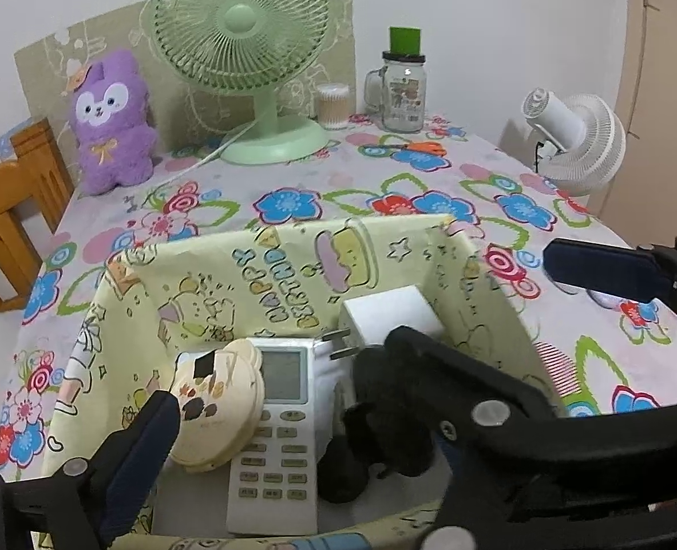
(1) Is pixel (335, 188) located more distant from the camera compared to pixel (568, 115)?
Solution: no
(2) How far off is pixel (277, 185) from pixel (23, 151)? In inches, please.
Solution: ~17.7 inches
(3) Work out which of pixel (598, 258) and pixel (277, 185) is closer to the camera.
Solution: pixel (598, 258)
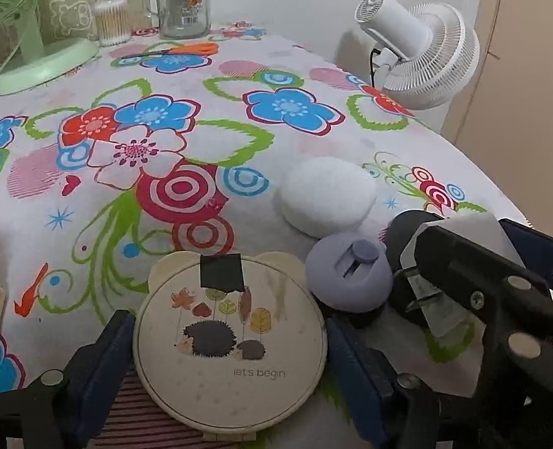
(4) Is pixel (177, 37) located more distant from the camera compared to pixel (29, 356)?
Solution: yes
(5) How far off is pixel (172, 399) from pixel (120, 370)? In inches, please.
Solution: ~0.8 inches
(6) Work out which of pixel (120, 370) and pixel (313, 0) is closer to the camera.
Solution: pixel (120, 370)
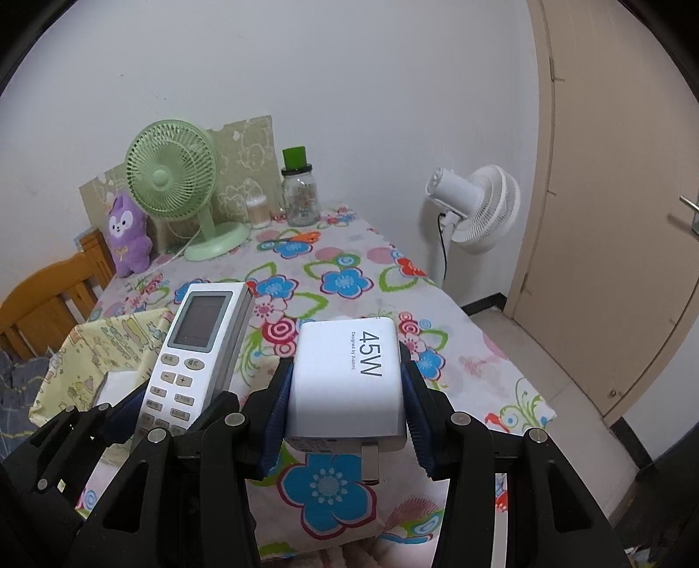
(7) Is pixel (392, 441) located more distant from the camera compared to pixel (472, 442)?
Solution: yes
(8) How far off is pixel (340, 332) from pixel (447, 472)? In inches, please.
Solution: ~2.9 inches
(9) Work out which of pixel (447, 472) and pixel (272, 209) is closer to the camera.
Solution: pixel (447, 472)
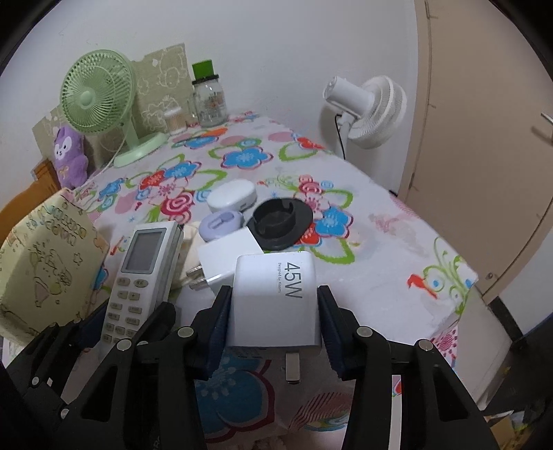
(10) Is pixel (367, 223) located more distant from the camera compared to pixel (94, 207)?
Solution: no
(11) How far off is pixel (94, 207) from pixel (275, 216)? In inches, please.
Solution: ~14.1 inches
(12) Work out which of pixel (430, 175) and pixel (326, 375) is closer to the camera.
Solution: pixel (326, 375)
